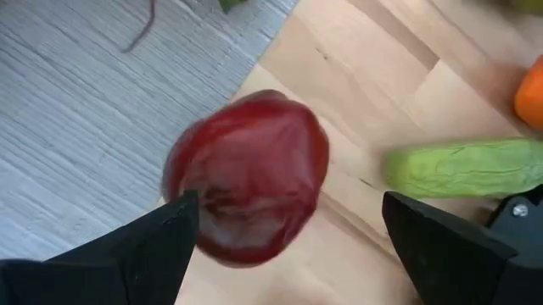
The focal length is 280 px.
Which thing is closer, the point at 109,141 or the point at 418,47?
the point at 109,141

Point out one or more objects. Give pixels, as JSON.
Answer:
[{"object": "dark red apple", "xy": [246, 177]}]

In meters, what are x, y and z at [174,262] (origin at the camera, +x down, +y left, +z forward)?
(0.032, 0.028, 0.082)

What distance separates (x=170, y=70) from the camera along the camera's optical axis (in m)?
0.179

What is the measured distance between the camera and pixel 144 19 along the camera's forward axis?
0.176m

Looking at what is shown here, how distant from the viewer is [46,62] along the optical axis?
170 mm

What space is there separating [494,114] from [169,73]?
0.243 m

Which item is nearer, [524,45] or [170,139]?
[170,139]

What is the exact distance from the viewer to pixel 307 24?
7.48 inches

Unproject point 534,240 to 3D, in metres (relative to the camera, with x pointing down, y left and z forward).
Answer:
(0.060, -0.186, 0.191)

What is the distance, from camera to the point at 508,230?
189 mm

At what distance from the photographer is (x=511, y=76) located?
0.212 meters

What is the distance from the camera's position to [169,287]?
8.0cm

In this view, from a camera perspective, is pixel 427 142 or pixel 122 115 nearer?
pixel 122 115

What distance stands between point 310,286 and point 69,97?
0.669 ft

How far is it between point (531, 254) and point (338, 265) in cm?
15.1

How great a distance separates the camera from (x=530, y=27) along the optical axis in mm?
213

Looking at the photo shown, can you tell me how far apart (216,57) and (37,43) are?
10.9cm
